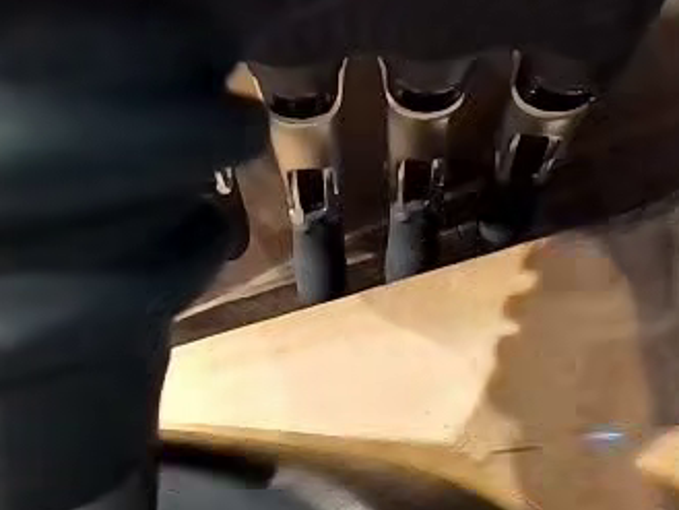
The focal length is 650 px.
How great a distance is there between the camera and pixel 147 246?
0.06 metres

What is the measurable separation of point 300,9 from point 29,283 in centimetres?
3.7

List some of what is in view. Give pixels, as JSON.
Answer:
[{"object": "cardboard", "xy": [370, 366]}]

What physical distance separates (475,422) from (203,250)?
7.3 cm

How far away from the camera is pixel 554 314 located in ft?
0.39

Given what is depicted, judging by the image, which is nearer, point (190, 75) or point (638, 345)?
point (190, 75)

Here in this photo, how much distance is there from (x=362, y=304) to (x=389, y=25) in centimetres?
7.3

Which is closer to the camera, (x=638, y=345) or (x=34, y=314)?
(x=34, y=314)

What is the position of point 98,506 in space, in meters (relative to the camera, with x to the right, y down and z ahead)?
(-0.023, 0.024, 0.062)

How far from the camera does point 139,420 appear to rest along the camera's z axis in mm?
62

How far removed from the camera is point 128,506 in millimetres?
65

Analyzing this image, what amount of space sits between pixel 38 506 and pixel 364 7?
0.06 m

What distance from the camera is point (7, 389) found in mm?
52

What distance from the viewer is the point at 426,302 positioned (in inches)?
5.30

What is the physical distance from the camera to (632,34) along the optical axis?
0.282 feet

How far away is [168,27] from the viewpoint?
0.05m

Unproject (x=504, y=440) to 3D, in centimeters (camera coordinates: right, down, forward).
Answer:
(2.9, 3.3, 11.1)
